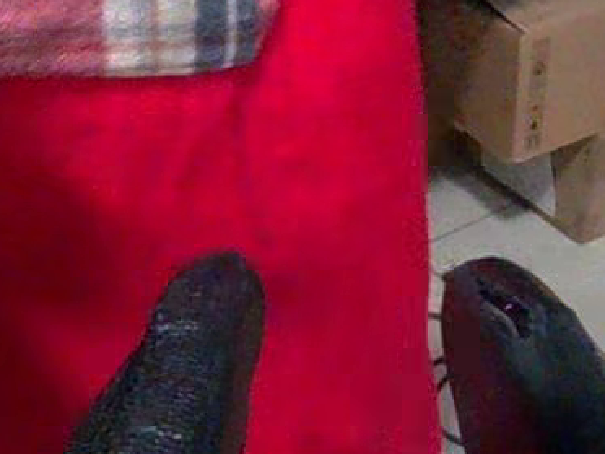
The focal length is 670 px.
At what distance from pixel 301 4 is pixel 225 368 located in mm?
127

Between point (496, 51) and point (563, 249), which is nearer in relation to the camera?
point (496, 51)

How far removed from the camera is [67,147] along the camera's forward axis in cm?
15.4

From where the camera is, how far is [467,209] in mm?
1189

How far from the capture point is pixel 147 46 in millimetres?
153

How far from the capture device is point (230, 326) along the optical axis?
75mm

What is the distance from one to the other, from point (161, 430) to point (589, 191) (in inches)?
41.44

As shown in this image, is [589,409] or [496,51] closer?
[589,409]

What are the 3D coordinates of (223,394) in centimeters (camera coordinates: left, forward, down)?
(0.8, 6.7, 1.7)

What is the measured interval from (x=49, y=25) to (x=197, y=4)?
0.033 metres

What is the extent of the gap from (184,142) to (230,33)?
29mm

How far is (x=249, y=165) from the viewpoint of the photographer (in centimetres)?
18.1

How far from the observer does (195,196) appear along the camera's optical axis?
0.177 metres

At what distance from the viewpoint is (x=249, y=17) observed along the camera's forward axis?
16.3 cm

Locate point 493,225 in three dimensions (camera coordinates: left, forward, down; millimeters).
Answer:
(-330, 1149, -2)

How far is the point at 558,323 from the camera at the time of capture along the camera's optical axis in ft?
0.252

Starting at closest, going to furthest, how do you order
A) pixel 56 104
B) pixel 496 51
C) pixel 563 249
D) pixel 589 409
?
pixel 589 409, pixel 56 104, pixel 496 51, pixel 563 249

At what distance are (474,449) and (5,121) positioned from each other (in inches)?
4.71

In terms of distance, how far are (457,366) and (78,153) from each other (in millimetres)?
105

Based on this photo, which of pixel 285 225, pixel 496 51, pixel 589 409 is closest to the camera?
pixel 589 409

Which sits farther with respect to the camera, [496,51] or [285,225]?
[496,51]

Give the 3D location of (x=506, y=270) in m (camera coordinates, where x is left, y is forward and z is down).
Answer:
(-0.028, 0.090, 0.006)

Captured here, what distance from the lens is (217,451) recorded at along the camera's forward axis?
62mm
